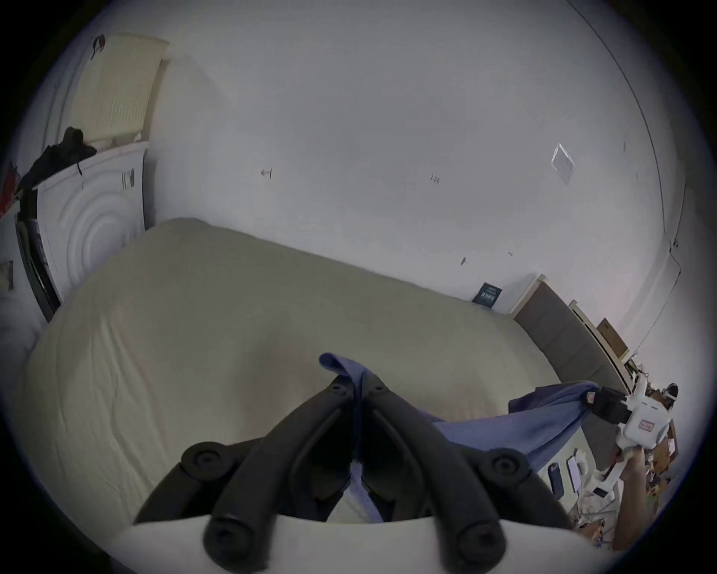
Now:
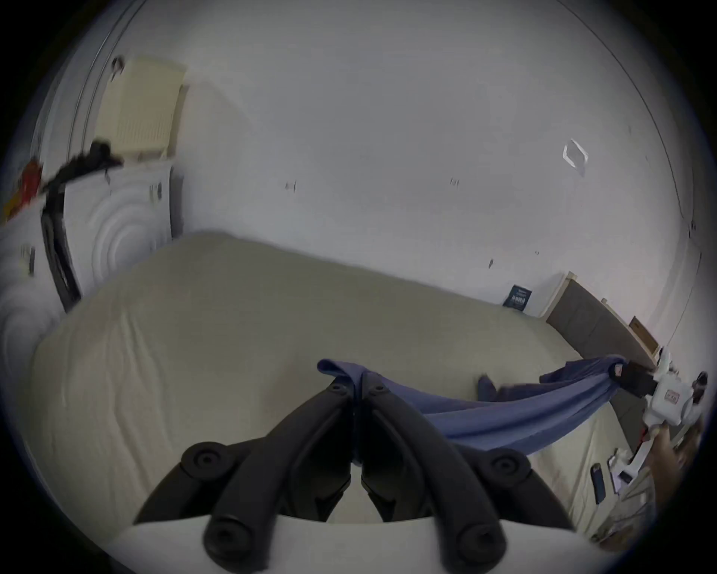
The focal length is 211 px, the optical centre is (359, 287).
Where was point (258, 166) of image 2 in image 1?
[235, 153]
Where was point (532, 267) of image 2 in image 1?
[504, 267]
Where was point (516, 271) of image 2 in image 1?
[488, 270]
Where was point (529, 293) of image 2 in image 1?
[499, 291]
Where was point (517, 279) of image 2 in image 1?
[488, 277]
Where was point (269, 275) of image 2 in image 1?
[243, 271]
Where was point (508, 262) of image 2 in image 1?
[481, 261]
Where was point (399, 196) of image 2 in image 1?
[377, 191]
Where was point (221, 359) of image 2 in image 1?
[202, 363]
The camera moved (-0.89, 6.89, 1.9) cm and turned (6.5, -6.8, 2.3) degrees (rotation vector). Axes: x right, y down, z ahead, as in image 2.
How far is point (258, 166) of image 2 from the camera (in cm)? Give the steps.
Same point in image 1: (235, 153)
Lens distortion: too large to triangulate
Estimated depth: about 73.4 cm
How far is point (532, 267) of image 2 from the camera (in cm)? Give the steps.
Same point in image 1: (504, 267)
Lens distortion: too large to triangulate
Estimated depth: about 89.2 cm
